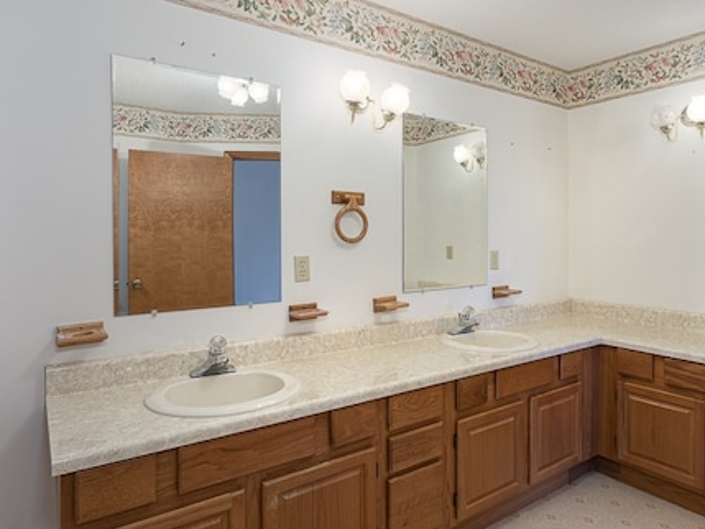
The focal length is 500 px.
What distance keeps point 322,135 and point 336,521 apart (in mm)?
1510

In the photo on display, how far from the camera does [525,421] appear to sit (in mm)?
2222

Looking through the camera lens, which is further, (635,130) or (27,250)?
(635,130)

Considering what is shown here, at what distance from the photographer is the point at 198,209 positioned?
193 cm

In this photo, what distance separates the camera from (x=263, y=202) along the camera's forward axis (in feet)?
6.73

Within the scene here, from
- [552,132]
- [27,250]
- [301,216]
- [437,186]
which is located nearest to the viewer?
[27,250]

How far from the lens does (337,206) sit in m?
2.24

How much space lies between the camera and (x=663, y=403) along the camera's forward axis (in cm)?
226

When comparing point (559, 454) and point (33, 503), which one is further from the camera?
point (559, 454)

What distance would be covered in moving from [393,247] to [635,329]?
5.02ft

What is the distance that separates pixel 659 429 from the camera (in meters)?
2.29

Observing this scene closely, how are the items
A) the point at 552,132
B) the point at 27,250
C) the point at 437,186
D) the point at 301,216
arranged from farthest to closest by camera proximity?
the point at 552,132 → the point at 437,186 → the point at 301,216 → the point at 27,250

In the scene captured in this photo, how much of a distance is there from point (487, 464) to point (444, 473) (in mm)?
252

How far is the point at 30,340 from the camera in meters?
1.67

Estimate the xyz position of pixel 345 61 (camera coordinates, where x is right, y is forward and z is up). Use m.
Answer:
(-0.02, 2.24, 0.91)

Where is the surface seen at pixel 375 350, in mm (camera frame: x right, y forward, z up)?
(112, 2264, -391)

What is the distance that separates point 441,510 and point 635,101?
8.16 ft

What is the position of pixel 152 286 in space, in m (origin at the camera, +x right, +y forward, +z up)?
(-0.71, 1.86, -0.08)

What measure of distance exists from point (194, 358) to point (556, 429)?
5.57 feet

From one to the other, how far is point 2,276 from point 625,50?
3110 mm

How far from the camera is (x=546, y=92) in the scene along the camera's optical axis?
9.94 feet

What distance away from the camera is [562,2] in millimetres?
2179

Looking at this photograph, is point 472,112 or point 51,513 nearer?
point 51,513
